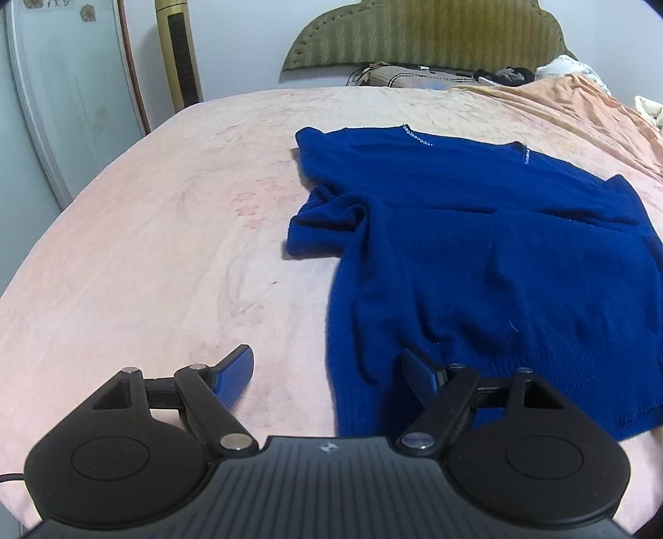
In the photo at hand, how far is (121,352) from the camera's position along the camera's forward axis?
0.169 metres

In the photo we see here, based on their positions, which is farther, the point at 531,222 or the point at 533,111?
the point at 533,111

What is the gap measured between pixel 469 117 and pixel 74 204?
0.692m

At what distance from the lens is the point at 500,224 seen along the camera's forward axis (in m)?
0.209

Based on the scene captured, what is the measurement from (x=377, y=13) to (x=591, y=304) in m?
1.542

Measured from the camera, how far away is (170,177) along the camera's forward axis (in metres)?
0.350

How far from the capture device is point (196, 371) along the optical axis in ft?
0.325

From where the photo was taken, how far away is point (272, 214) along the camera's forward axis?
273 mm

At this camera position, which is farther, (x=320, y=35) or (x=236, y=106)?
(x=320, y=35)

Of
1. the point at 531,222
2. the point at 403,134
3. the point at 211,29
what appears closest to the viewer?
the point at 531,222

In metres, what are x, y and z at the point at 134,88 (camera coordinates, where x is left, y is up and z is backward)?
(0.933, 0.901, -1.080)

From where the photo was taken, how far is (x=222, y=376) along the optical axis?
0.106 metres

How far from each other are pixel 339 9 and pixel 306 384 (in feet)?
5.077

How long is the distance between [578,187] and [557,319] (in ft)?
0.848

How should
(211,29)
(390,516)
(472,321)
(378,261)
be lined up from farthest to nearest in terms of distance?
(211,29)
(378,261)
(472,321)
(390,516)

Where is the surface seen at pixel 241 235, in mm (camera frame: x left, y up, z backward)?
(72, 33, -252)

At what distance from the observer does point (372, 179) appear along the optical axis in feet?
0.942

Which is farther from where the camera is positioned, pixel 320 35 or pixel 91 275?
pixel 320 35

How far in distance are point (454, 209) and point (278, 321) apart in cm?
18.6

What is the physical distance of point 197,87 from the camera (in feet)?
3.385

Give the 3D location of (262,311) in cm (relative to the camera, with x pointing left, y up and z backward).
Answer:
(4.1, -2.3, -19.3)

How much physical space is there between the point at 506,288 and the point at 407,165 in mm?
194

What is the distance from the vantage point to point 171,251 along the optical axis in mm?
242
